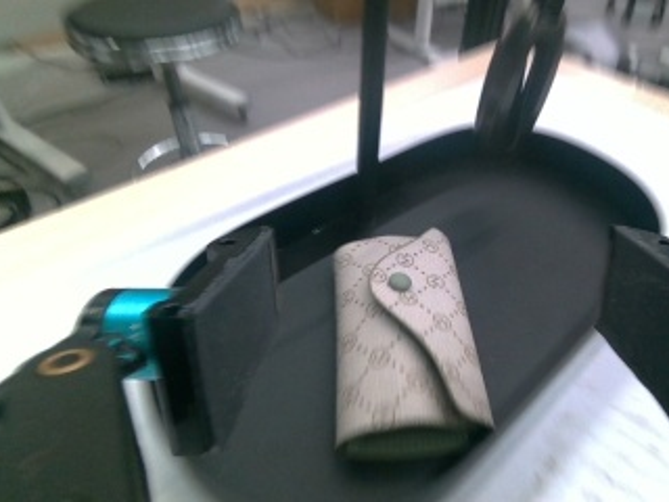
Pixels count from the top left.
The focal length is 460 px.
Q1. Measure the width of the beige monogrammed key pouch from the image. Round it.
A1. 2 inches.

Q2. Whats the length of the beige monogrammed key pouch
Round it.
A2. 4 inches.

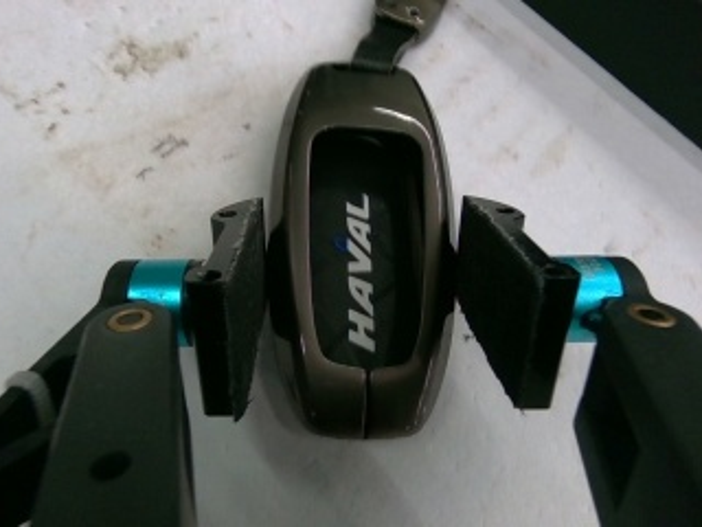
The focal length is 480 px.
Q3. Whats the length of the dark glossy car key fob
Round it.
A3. 3 inches.

